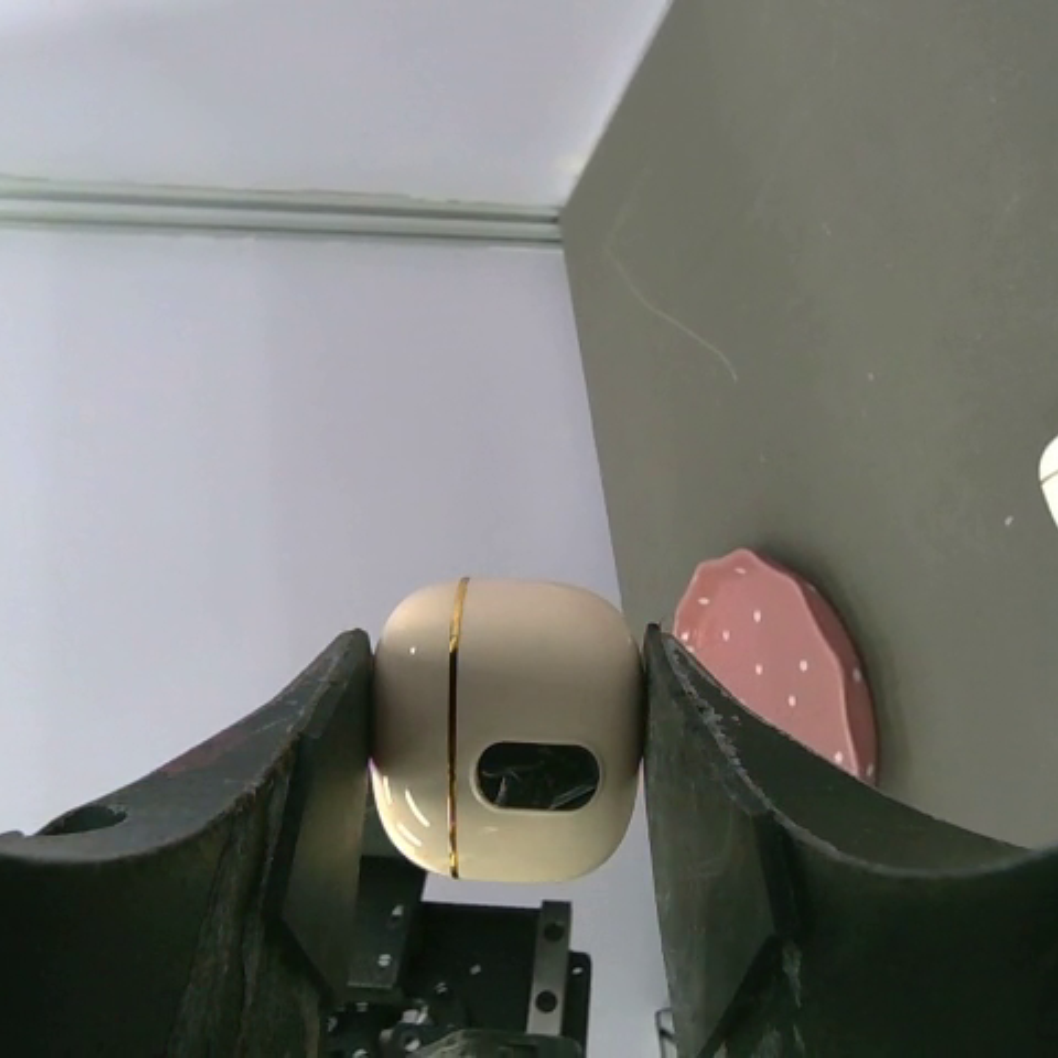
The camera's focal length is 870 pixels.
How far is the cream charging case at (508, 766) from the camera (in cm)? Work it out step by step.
Actual size ≈ 5.0 cm
Edges: (508, 580), (508, 880)
Apparent size = 880 − 580 = 300 px
Depth = focal length × actual size / apparent size = 870 × 5.0 / 300 = 14.5 cm
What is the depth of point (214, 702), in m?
0.674
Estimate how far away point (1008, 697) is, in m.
0.356
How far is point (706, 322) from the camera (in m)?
0.575
